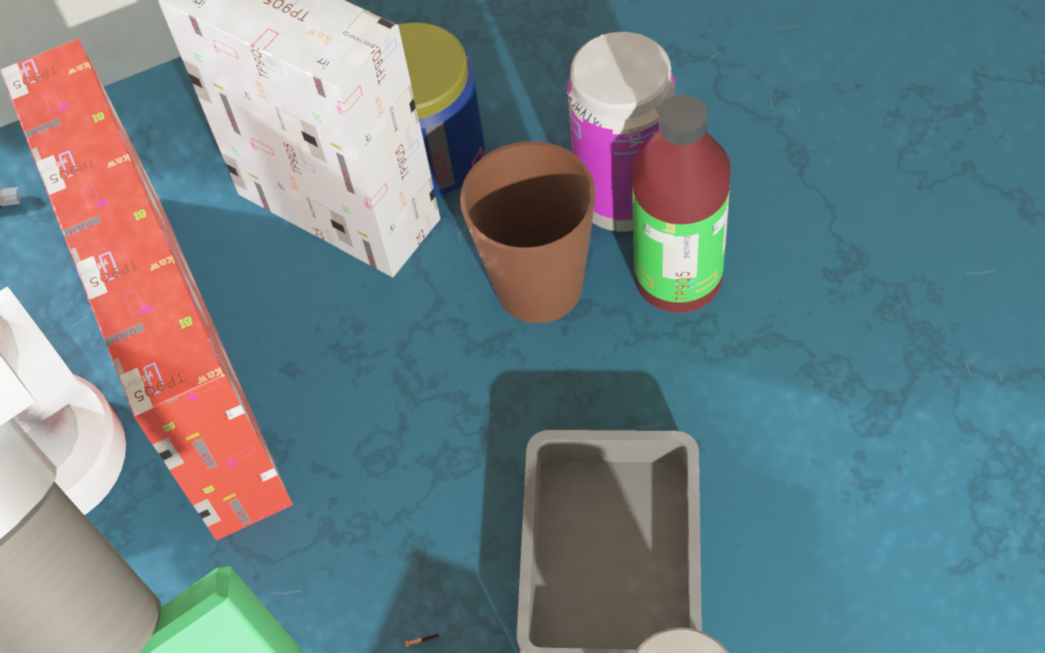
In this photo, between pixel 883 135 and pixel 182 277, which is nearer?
pixel 182 277

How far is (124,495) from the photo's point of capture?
3.286 ft

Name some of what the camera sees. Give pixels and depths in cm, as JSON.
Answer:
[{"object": "bottle", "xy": [680, 210], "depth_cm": 93.4}, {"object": "jar", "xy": [616, 115], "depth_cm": 96.5}]

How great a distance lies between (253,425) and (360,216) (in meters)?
0.183

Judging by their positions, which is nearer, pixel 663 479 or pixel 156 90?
pixel 663 479

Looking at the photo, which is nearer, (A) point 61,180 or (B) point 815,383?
(A) point 61,180

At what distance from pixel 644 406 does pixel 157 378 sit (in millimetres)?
344

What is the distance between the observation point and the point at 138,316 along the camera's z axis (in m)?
0.856

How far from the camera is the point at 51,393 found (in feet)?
2.969

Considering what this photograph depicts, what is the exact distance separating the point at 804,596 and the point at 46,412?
0.498 meters

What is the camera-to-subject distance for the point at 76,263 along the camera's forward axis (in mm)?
879

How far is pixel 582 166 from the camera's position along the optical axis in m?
0.975

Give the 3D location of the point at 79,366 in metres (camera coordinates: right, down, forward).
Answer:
(-0.325, 0.029, 1.059)

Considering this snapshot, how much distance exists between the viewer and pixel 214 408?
0.852m

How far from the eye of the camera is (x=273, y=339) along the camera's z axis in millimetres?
1058

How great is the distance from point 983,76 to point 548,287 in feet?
1.336

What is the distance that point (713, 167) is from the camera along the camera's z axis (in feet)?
3.038

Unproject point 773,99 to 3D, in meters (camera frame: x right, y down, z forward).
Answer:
(0.198, -0.179, 1.137)
